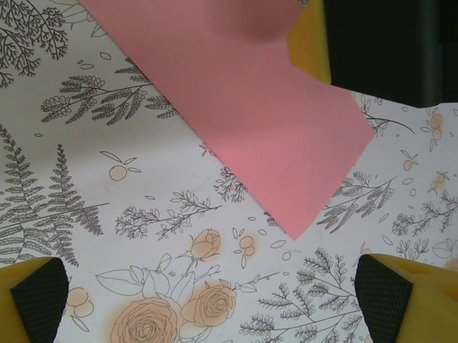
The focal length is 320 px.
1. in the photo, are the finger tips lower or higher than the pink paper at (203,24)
lower
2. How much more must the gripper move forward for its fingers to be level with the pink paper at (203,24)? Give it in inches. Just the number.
4.4
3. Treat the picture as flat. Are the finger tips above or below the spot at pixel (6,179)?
below
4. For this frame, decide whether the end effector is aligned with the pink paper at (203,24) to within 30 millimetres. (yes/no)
no
